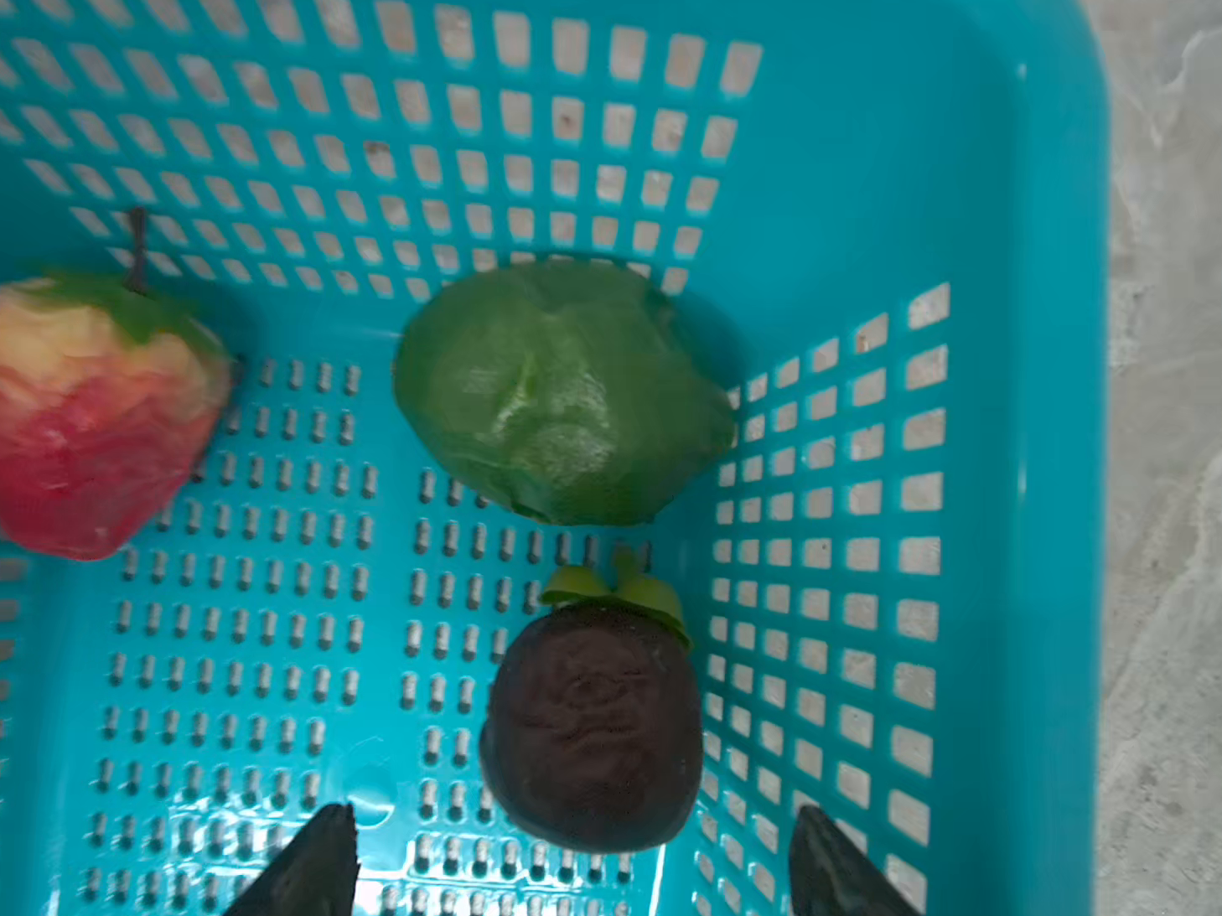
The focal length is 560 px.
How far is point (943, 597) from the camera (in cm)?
9.5
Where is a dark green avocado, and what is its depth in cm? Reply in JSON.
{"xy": [561, 394], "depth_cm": 12.6}
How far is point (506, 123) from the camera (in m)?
0.12
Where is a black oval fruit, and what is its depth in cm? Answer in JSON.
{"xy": [592, 725], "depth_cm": 12.9}
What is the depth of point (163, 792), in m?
0.18
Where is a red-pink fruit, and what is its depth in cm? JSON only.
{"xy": [79, 413], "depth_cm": 13.4}
